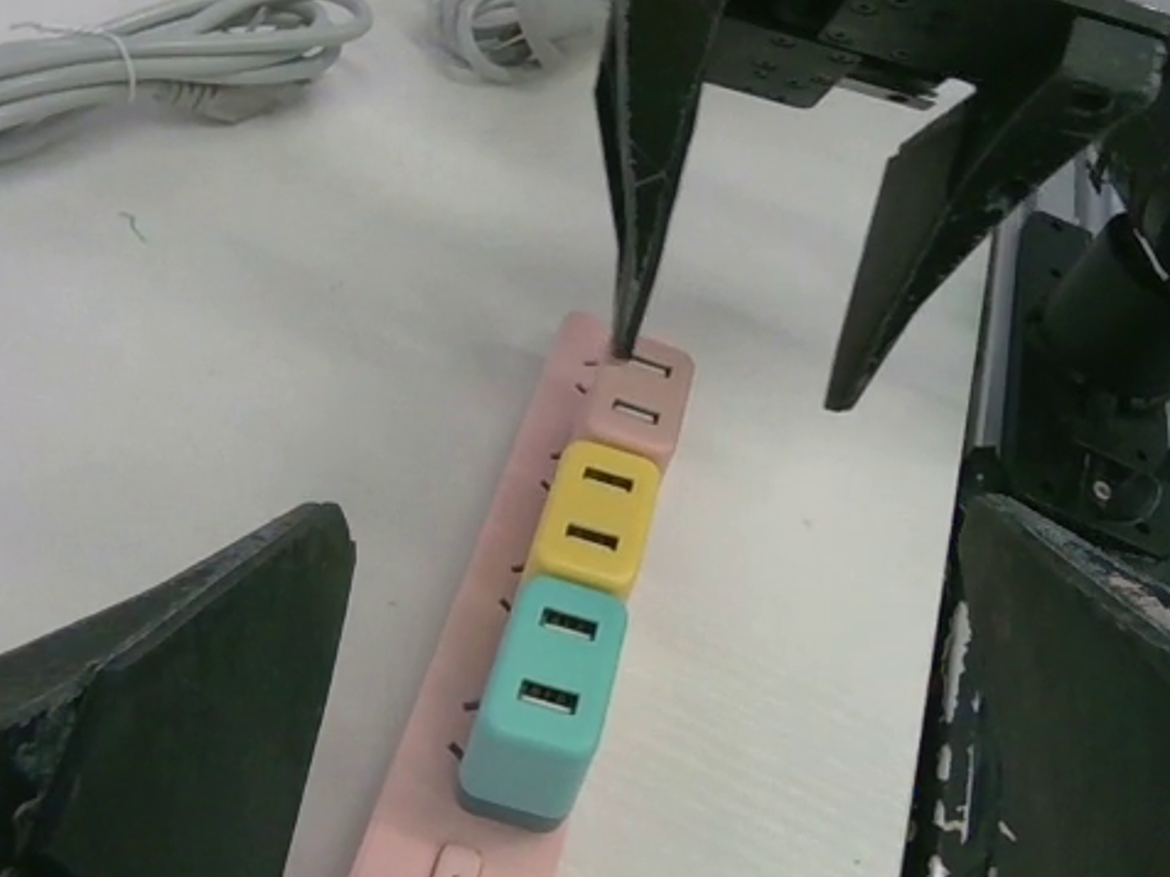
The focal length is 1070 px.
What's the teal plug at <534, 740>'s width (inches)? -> roughly 1.0 in
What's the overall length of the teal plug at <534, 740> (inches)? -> roughly 2.1 in
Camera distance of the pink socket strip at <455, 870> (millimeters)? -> roughly 233 mm
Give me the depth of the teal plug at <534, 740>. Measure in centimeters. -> roughly 21.3 cm
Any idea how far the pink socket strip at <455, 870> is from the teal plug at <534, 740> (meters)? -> roughly 0.045 m
